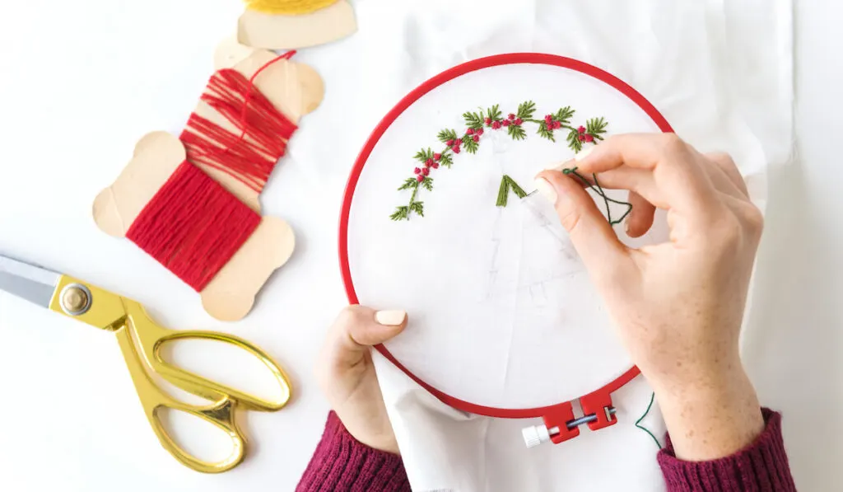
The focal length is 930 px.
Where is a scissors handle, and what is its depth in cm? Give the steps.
Position in the image: (152, 363)
Edges: (60, 280), (244, 437)
Apparent size = √((244 - 60)² + (437 - 280)²) = 242 px
Actual size ≈ 11.1 cm
Depth = focal length · actual size / apparent size = 930 · 11.1 / 242 = 42.7 cm
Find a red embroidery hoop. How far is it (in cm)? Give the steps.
Position in the image: (558, 411)
Edges: (474, 60), (555, 442)
Apparent size = √((555 - 474)² + (442 - 60)²) = 390 px
Actual size ≈ 16.4 cm
Depth = focal length · actual size / apparent size = 930 · 16.4 / 390 = 39.1 cm
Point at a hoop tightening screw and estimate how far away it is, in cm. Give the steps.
Position in the image: (547, 433)
Edges: (524, 438), (617, 410)
Apparent size = √((617 - 524)² + (438 - 410)²) = 97 px
Actual size ≈ 4.1 cm
Depth = focal length · actual size / apparent size = 930 · 4.1 / 97 = 39.3 cm
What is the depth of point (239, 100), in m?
0.423
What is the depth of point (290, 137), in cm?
42.5
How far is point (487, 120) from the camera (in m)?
0.389
